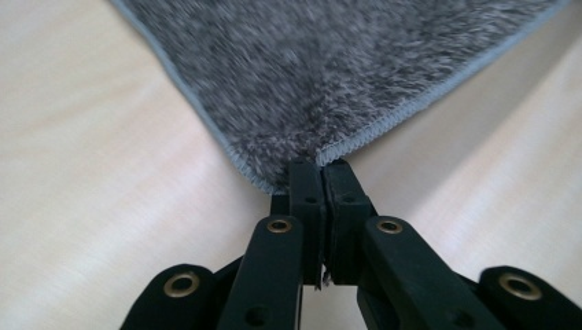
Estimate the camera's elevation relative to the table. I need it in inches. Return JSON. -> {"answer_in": 5.1}
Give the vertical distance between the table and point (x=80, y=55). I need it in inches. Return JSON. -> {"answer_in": 0.0}
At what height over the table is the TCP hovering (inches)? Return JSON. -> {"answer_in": 0.9}
